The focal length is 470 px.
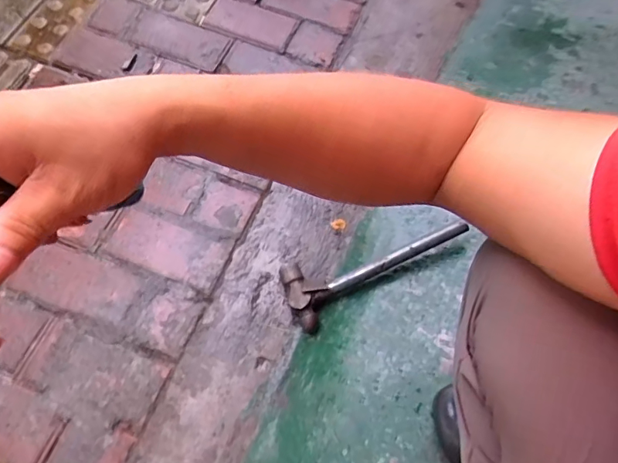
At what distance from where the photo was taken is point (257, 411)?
2.461 feet

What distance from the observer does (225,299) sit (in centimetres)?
83.0

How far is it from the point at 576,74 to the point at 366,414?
0.863 metres

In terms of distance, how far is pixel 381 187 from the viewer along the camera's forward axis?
34.3 centimetres

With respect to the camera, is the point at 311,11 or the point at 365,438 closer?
the point at 365,438

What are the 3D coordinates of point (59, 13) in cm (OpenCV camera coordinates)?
(-57.6, -50.3, 107.9)

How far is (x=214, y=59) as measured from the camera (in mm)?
1046

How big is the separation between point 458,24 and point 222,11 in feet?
1.927

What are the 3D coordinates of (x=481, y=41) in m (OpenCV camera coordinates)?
(0.418, -0.461, 1.134)

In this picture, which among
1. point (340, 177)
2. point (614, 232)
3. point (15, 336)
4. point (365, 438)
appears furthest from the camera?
point (15, 336)

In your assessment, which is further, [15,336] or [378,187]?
[15,336]

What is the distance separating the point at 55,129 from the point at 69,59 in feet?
3.213

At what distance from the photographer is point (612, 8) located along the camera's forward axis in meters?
1.129

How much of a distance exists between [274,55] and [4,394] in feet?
2.775

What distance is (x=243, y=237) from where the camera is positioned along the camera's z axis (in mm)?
870

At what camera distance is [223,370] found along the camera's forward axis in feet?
2.546

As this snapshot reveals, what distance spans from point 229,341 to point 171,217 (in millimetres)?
258

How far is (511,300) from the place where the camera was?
334 mm

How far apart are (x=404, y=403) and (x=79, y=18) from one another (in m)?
1.065

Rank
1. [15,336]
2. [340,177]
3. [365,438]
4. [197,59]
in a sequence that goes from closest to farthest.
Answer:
[340,177] < [365,438] < [15,336] < [197,59]

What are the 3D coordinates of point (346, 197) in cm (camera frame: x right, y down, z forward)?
(2.8, -2.6, 35.1)

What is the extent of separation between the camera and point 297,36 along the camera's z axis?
1.097 meters
